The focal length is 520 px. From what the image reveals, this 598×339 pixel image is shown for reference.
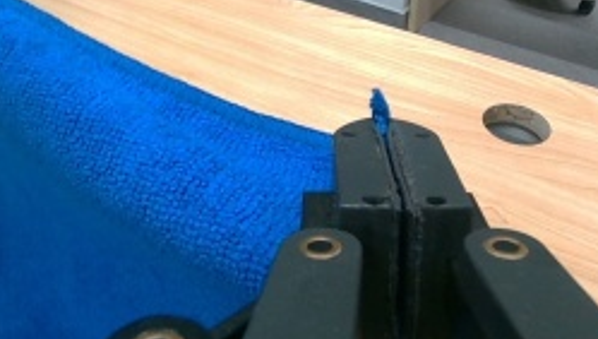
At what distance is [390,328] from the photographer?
0.081m

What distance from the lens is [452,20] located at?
1686 mm

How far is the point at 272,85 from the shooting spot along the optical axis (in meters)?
0.416

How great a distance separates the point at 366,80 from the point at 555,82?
159 millimetres

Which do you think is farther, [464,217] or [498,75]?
[498,75]

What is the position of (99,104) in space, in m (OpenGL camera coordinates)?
(-0.045, 0.015, -0.120)

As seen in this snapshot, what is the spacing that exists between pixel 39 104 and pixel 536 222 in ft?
0.898

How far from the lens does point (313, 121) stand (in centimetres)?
38.3

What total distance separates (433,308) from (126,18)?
1.627ft

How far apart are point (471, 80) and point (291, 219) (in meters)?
0.364

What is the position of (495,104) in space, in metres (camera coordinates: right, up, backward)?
(0.154, 0.051, -0.395)

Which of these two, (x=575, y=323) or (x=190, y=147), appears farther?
(x=190, y=147)

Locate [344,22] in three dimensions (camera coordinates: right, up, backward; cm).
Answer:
(4.5, 14.2, -49.5)

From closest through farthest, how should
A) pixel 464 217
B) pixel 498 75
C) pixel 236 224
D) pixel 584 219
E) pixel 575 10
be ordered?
1. pixel 464 217
2. pixel 236 224
3. pixel 584 219
4. pixel 498 75
5. pixel 575 10

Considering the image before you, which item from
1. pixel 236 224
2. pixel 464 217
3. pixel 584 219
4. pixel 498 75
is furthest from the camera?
pixel 498 75

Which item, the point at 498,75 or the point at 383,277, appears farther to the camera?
the point at 498,75

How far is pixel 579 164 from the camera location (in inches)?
13.52

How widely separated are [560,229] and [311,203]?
0.268 meters

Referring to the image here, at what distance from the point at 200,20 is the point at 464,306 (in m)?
0.474

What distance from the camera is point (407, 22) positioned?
1.608 metres

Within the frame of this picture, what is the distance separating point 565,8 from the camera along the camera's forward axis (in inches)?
68.30

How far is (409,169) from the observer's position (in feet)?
0.284

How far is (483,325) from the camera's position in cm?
6.1
